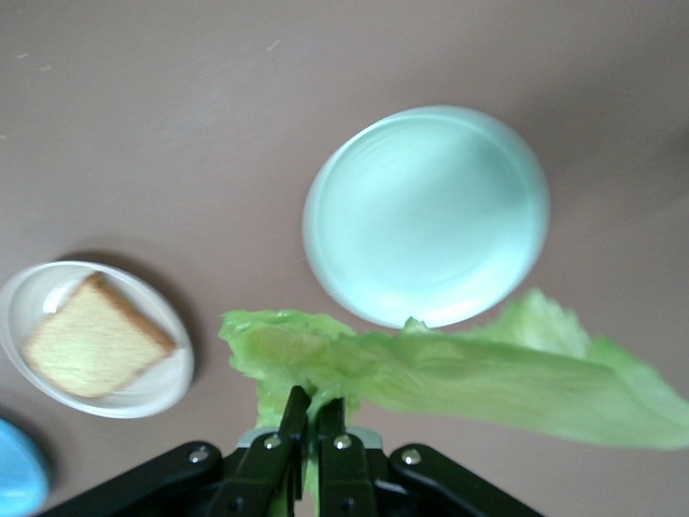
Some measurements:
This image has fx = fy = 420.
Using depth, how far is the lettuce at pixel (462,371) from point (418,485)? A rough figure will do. 5 centimetres
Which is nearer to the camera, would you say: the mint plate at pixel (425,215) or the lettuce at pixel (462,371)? the lettuce
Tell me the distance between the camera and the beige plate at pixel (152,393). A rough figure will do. 47 centimetres
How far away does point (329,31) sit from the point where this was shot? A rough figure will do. 32 centimetres
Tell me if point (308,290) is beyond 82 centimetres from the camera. nope
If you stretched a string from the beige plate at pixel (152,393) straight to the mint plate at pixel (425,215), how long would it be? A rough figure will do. 36 centimetres
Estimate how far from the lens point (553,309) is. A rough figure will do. 15 centimetres
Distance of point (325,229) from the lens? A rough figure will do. 37 centimetres
